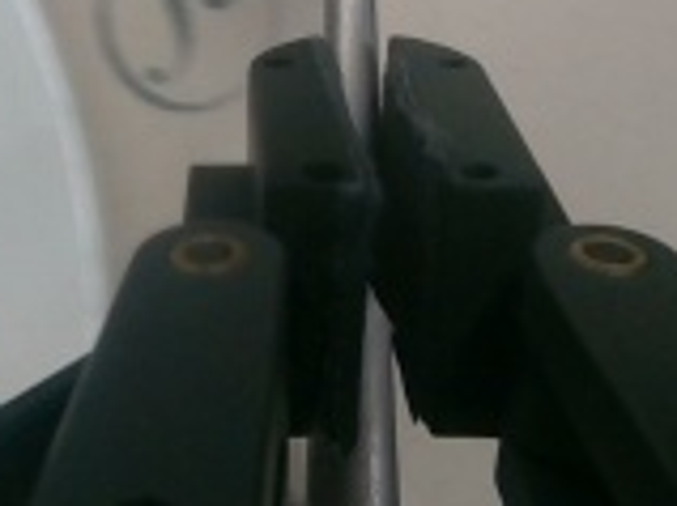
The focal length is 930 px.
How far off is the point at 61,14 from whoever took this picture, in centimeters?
About 14 centimeters from the camera.

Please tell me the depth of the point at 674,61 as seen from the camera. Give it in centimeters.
It's roughly 17 centimeters from the lens.

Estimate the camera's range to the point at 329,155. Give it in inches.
The point at 329,155 sits about 3 inches away.

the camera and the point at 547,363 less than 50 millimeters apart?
No

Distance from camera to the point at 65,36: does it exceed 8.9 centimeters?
Yes

